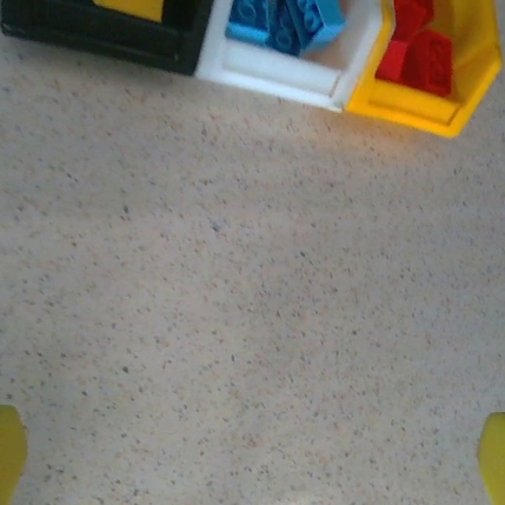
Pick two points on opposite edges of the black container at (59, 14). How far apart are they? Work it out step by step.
Actual size ≈ 12.1 cm
Opposite edges: (2, 29), (204, 29)
Size in pixels = 204 − 2 = 202 px
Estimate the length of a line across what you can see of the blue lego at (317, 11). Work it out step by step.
Actual size ≈ 3.6 cm
Opposite edges: (293, 19), (339, 4)
Size in pixels = √((339 − 293)² + (19 − 4)²) = 48 px
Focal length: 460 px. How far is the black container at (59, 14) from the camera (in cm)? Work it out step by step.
Distance = focal length × actual size / size in pixels = 460 × 12.1 / 202 = 27.6 cm
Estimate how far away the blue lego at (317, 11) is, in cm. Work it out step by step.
Distance = focal length × actual size / size in pixels = 460 × 3.6 / 48 = 34.5 cm
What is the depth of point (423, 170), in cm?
42.2
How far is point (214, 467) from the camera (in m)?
0.301
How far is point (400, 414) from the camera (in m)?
0.365
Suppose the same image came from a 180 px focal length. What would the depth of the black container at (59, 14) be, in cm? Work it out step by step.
Distance = focal length × actual size / size in pixels = 180 × 12.1 / 202 = 10.8 cm
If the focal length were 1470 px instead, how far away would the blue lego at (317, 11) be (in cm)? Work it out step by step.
Distance = focal length × actual size / size in pixels = 1470 × 3.6 / 48 = 110.2 cm
